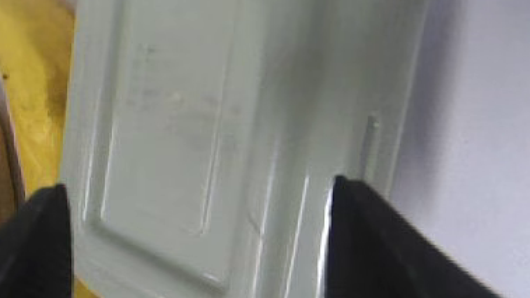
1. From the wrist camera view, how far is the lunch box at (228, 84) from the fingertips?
6.1 centimetres.
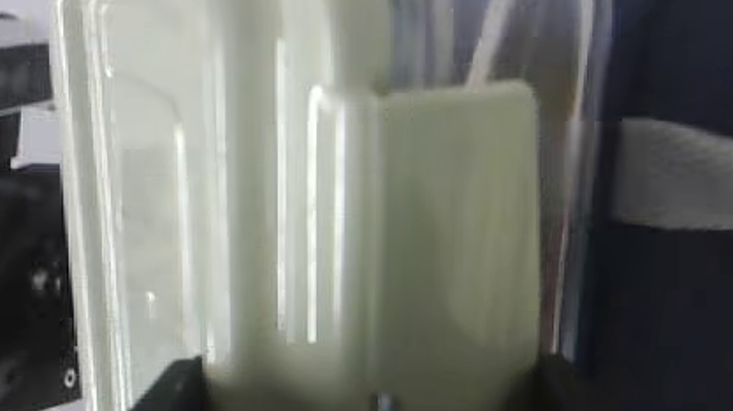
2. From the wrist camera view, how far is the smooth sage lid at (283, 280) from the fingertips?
3.3 centimetres.
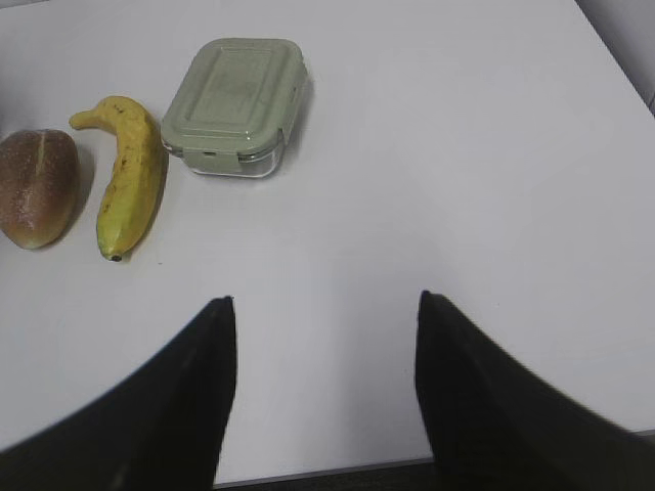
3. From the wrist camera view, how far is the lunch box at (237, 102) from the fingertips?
33.3 centimetres.
